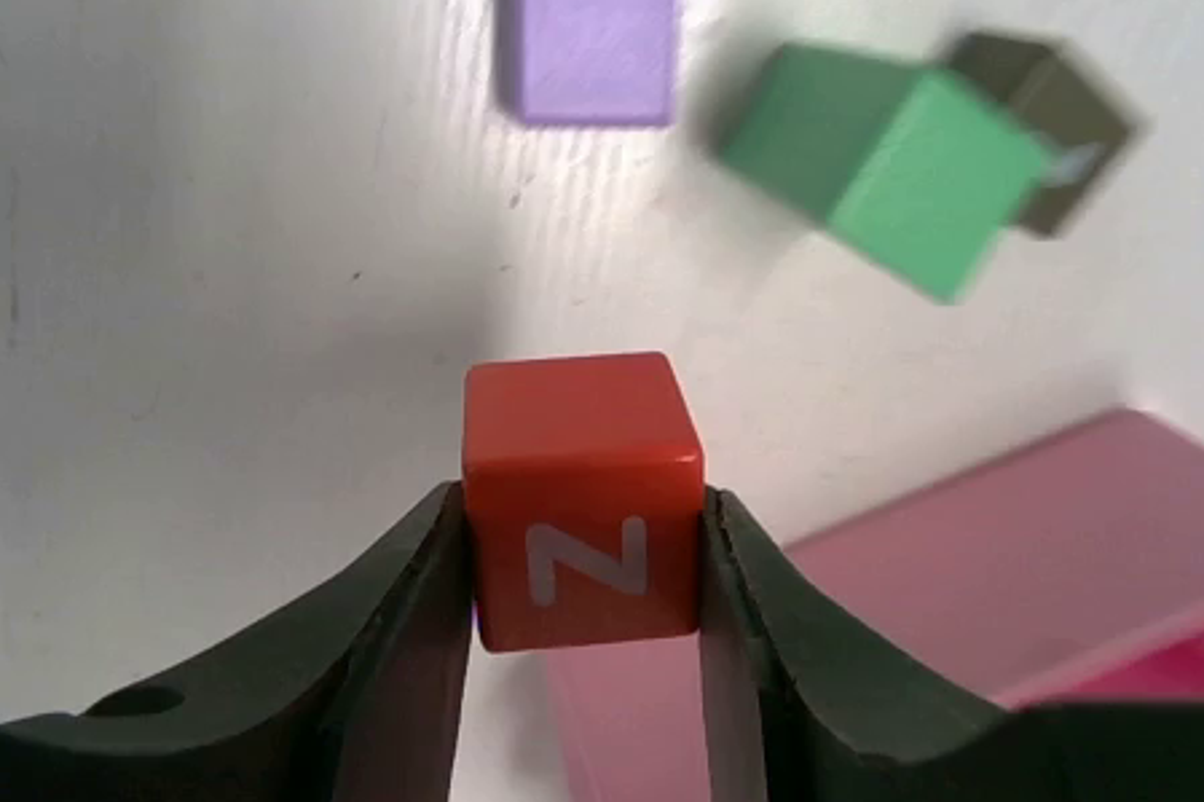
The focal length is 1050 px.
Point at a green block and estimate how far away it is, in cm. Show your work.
Pixel: (886, 151)
Edge pixels: (832, 230), (939, 69)
Size in the image = sqrt((939 - 832)^2 + (230 - 69)^2) = 193 px
Actual size ≈ 2.9 cm
Distance from the camera = focal length * actual size / size in the image = 1050 * 2.9 / 193 = 15.8 cm
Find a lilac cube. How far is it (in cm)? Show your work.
Pixel: (588, 20)
Edge pixels: (502, 41), (677, 41)
Size in the image = 677 - 502 = 175 px
Actual size ≈ 3.2 cm
Distance from the camera = focal length * actual size / size in the image = 1050 * 3.2 / 175 = 19.2 cm
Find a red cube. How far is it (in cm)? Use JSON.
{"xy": [583, 460], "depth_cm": 12.8}
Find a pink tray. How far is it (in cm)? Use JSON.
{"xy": [1119, 561], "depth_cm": 22.1}
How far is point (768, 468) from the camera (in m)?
0.25
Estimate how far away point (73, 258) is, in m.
0.20
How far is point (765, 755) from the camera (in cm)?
7.6
